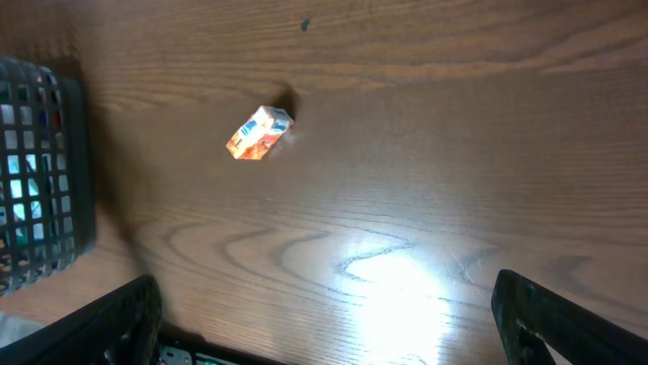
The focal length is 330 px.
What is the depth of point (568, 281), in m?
0.33
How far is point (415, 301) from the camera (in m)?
0.39
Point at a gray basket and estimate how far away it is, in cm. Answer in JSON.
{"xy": [46, 187], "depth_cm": 52.7}
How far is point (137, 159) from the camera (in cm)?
54.9
